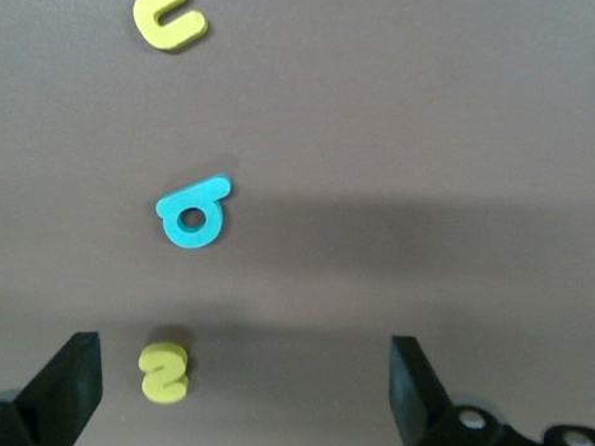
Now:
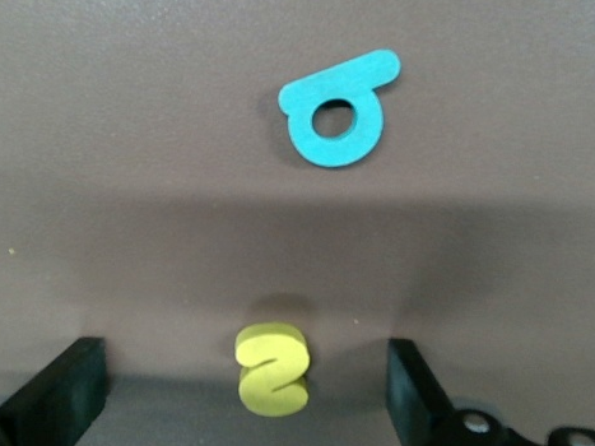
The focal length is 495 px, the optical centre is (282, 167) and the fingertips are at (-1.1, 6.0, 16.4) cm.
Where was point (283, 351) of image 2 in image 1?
[168, 361]
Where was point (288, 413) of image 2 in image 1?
[179, 400]
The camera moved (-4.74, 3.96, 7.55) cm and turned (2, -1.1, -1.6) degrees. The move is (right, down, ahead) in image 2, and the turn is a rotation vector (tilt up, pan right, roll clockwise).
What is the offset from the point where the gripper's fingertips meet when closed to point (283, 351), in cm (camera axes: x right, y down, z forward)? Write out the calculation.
In image 1: (168, 361)
Lens distortion: small
Corrected for the turn = (168, 361) rotated by (-2, 1.1, 1.6) degrees = (171, 377)
Disparity in x = 171 - 283 = -112 px
Pixels from centre = 171 - 282 = -111 px
Depth = (focal length * move right - pixels from centre * move ahead) / disparity = (495 * (-4.74) - (-111) * 7.55) / (-112) = (-2346.3 - (-838.05)) / (-112) = -1508.25 / (-112) = 13.5 cm
Right of the camera = (x - centre x) * depth / focal length = (283 - 282) * 13.5 / 495 = 0.0 cm
Down from the camera = (y - centre y) * depth / focal length = (351 - 167) * 13.5 / 495 = 5.0 cm
From the fingertips = (right, down, depth) - fingertips = (0.0, 5.0, 13.5) - (-1.1, 6.0, 16.4) = (1.1, -1.0, -2.9) cm
Between the fingers? maybe
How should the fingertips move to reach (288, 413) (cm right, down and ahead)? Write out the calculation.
In image 1: (179, 400)
Lens distortion: small
Corrected for the turn = (179, 400) rotated by (-2, 1.1, 1.6) degrees = (180, 418)
Disparity in x = 180 - 288 = -108 px
Pixels from centre = 180 - 282 = -102 px
Depth = (focal length * move right - pixels from centre * move ahead) / disparity = (495 * (-4.74) - (-102) * 7.55) / (-108) = (-2346.3 - (-770.1)) / (-108) = -1576.2 / (-108) = 14.6 cm
Right of the camera = (x - centre x) * depth / focal length = (288 - 282) * 14.6 / 495 = 0.2 cm
Down from the camera = (y - centre y) * depth / focal length = (413 - 167) * 14.6 / 495 = 7.3 cm
From the fingertips = (right, down, depth) - fingertips = (0.2, 7.3, 14.6) - (-1.1, 6.0, 16.4) = (1.3, 1.3, -1.8) cm
Between the fingers? maybe
